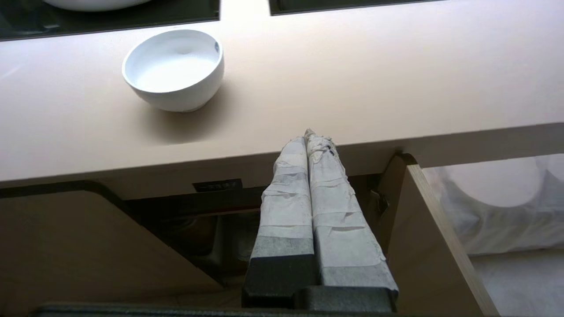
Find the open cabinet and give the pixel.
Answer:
(105, 234)

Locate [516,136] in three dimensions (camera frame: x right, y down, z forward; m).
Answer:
(0.292, -0.027, 0.350)

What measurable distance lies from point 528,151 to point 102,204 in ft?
1.951

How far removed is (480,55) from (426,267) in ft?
1.007

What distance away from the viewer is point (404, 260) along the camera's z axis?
41.8 centimetres

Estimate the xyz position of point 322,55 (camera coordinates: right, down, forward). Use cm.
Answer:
(5.6, -14.9, 41.0)

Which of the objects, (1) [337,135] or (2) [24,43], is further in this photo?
(2) [24,43]

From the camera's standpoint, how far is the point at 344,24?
17.74 inches

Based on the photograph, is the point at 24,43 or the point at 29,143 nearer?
the point at 29,143

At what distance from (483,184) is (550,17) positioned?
457 mm

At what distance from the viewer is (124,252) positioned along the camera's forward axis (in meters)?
0.562

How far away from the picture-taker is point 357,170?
0.399 meters

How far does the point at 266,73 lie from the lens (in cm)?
39.2

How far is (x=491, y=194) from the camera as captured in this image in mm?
759

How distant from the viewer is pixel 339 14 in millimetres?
464

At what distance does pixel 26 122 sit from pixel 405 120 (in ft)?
1.569

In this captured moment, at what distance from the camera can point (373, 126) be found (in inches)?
13.34

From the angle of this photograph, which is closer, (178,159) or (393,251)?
(178,159)
